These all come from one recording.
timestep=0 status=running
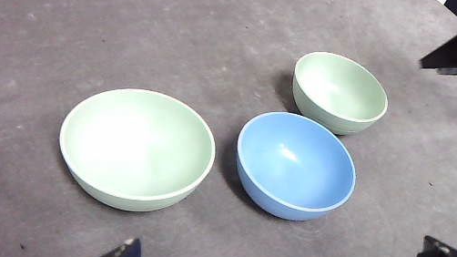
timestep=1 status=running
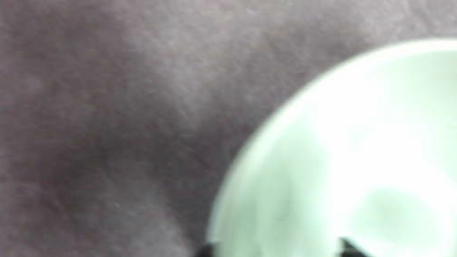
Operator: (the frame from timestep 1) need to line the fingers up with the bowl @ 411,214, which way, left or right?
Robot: right
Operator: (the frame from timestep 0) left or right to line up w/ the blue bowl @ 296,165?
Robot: right
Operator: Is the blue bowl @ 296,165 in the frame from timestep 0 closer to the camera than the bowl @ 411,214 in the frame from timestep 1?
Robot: no
